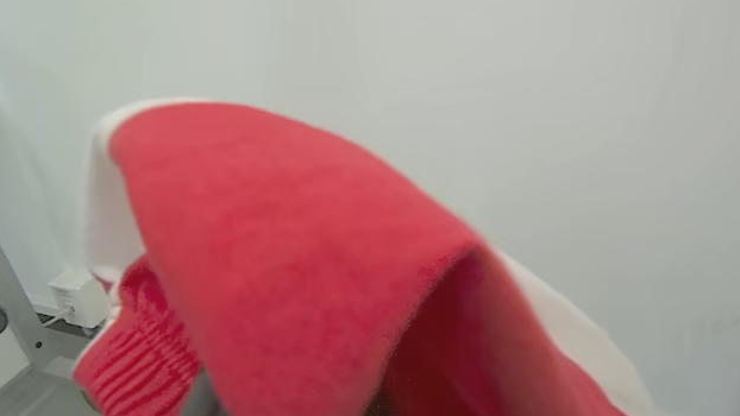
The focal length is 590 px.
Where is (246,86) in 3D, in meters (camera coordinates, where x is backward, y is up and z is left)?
(-0.682, 0.144, 0.146)

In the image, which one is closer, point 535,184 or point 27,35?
point 535,184

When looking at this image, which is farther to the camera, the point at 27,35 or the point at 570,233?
the point at 27,35

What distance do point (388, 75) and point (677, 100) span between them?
0.256 metres

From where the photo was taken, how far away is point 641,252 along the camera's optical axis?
0.568 m

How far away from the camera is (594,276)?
601 mm

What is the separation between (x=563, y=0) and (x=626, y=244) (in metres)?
0.231

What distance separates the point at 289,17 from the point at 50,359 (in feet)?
2.260

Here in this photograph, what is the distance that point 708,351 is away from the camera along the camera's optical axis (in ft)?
1.912

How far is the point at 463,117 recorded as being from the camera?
1.925 feet

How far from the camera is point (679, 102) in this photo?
0.499 metres

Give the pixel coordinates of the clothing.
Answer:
(305,258)

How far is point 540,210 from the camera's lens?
1.950 ft

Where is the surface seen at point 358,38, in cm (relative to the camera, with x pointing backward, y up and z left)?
(-59.9, 17.1, 1.3)

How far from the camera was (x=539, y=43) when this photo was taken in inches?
20.69

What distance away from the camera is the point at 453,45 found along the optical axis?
1.833 ft

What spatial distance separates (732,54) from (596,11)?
0.339ft
